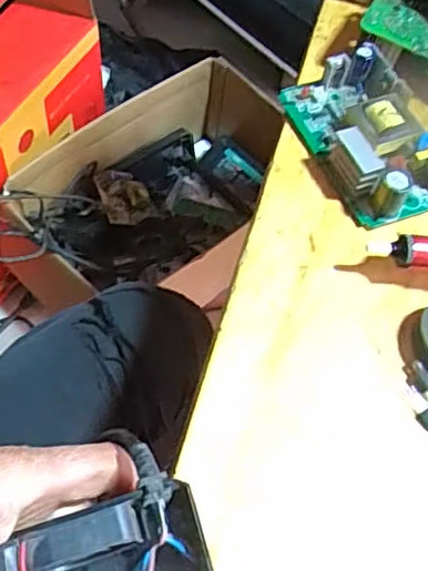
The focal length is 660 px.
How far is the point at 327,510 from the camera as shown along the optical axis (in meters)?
0.332

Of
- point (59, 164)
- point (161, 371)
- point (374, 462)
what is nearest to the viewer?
point (374, 462)

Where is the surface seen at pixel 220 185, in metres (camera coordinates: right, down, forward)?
(0.009, -0.158, 1.041)

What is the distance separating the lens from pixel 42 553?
9.10 inches

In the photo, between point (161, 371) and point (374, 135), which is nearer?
point (374, 135)

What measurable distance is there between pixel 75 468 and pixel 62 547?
4.1cm

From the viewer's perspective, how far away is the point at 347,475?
34.0 centimetres

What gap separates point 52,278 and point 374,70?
0.611m

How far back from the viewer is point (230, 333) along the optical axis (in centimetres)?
37.0

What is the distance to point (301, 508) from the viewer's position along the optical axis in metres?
0.331

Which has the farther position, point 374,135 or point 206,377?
point 374,135

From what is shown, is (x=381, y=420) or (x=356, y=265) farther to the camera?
(x=356, y=265)

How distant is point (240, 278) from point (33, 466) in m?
0.170

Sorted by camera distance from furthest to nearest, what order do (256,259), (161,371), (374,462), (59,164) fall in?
1. (59,164)
2. (161,371)
3. (256,259)
4. (374,462)

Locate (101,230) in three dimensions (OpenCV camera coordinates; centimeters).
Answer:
(-16.0, -7.9, 92.7)

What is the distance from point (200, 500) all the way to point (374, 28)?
0.325 metres

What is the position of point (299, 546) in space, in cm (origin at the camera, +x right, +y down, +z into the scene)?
(3.9, 12.1, 32.2)

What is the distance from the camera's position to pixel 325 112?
451 mm

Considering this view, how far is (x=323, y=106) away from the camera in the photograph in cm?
45.2

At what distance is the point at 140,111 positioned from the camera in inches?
37.08

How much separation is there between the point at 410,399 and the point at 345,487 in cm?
5.8

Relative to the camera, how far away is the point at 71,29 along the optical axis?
88.8 centimetres

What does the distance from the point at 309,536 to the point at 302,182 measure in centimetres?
21.1
